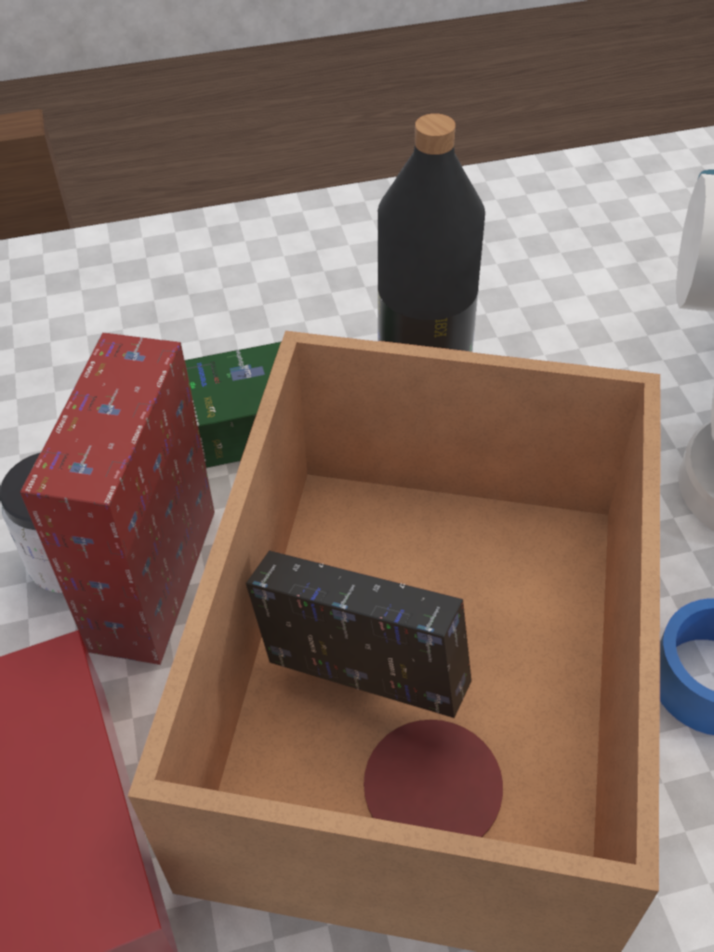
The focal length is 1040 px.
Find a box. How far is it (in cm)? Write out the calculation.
Location: (363, 631)
Endpoints: (249, 595), (468, 661)
Apparent size = √((468 − 249)² + (661 − 595)²) = 229 px
Physical size ≈ 16.4 cm
Distance from the camera = focal length × physical size / apparent size = 1040 × 16.4 / 229 = 74.5 cm
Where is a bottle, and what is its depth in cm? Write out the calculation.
Location: (429, 245)
Endpoints: (378, 225), (482, 235)
Apparent size = √((482 − 378)² + (235 − 225)²) = 104 px
Physical size ≈ 8.4 cm
Distance from the camera = focal length × physical size / apparent size = 1040 × 8.4 / 104 = 84.0 cm
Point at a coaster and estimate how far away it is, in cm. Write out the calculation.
Location: (434, 778)
Endpoints: (367, 762), (502, 786)
Apparent size = √((502 − 367)² + (786 − 762)²) = 137 px
Physical size ≈ 10.2 cm
Distance from the camera = focal length × physical size / apparent size = 1040 × 10.2 / 137 = 77.4 cm
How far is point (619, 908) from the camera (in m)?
0.594
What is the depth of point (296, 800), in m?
0.771
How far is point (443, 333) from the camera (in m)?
0.893
